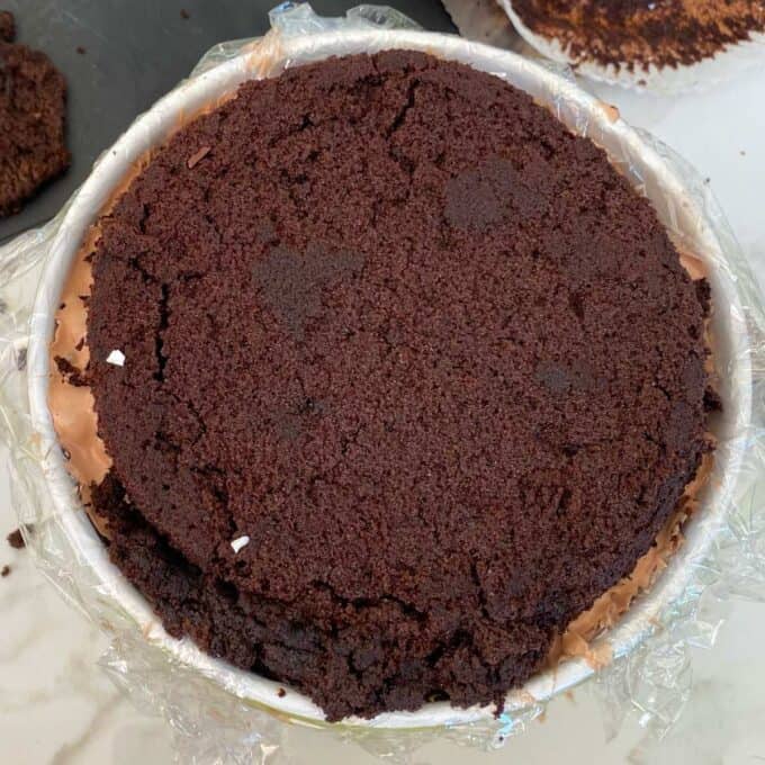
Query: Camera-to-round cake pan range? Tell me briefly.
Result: It's about 40.0 cm away.
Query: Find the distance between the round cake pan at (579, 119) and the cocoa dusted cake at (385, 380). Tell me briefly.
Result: 10.7 cm or so.
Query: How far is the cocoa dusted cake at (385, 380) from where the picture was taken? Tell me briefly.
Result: About 36.5 cm from the camera.
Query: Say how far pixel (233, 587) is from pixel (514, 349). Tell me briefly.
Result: 10.6 cm or so.
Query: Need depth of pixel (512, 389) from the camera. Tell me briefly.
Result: Maybe 36.7 cm.
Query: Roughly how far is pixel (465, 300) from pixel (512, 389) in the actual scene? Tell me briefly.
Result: approx 2.9 cm
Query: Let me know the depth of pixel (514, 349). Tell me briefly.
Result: It's 36.7 cm away.
